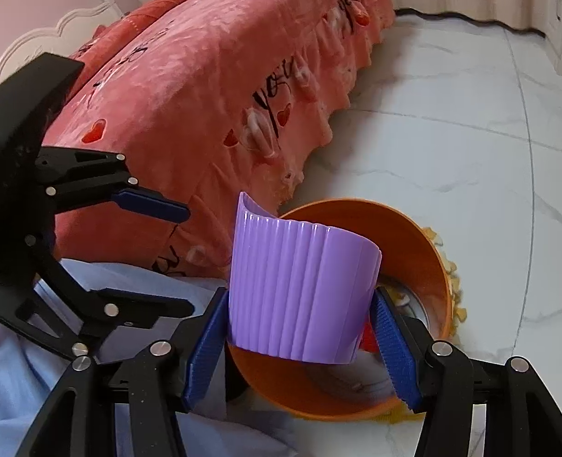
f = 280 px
Say the depth of point (442,286). (in inches)
Answer:
Roughly 9.1 in.
Give the depth of point (319,166) relative to the camera. (in inches)
Answer:
Estimated at 31.7 in.
Of point (139,198) and point (463,330), which sits deeper in the scene?
Answer:
Point (463,330) is further.
What's the depth of point (364,2) in this frame, in inches?
Answer:
About 27.6 in from the camera.
is the camera less than 6.9 in away from point (357,287)
Answer:
yes
How far does point (385,37) lie from the point of view of this shot, in inches?
Answer:
About 42.0 in from the camera.
If you stretched a string from point (364,2) straight to point (357,287), how long would it be, in inches?
Answer:
Best guess: 40.1 in.
